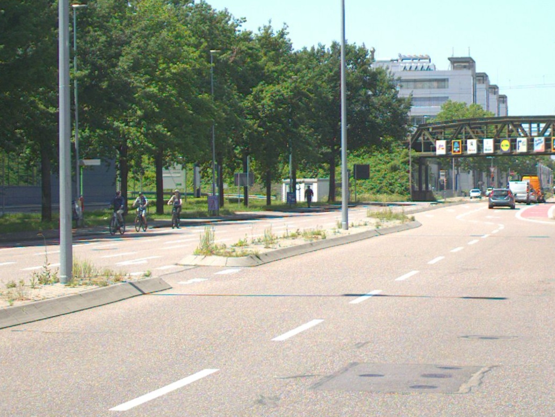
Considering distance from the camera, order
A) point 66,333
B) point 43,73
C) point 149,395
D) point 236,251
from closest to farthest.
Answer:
point 149,395, point 66,333, point 236,251, point 43,73

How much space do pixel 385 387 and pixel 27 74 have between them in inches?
2340

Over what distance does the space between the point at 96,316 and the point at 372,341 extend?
4.17 meters

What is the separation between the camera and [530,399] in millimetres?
13374

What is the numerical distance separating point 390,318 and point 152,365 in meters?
6.37

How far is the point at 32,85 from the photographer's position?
72794 millimetres

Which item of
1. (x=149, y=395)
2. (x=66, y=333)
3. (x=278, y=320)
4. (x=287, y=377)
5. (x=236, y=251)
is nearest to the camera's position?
(x=149, y=395)

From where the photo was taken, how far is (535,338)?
63.1 feet

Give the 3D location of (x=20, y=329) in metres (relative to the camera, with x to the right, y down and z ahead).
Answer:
(-2.70, 1.26, 19.48)

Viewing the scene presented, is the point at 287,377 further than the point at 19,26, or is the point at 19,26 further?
the point at 19,26

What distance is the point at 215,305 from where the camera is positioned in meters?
23.8

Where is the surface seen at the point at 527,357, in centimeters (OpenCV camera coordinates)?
(235, 138, 1725)

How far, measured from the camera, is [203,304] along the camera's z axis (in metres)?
23.8

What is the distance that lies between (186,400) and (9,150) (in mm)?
67313

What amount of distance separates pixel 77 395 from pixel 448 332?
23.7ft

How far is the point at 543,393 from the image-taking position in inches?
541

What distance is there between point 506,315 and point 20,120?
190 feet

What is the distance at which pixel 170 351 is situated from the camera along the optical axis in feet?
56.3

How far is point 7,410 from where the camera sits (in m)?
12.4

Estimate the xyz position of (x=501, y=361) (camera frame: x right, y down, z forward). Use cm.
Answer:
(204, 139, 1674)

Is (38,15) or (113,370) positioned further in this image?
(38,15)

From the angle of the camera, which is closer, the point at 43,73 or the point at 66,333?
the point at 66,333

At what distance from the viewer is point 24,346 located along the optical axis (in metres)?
17.6
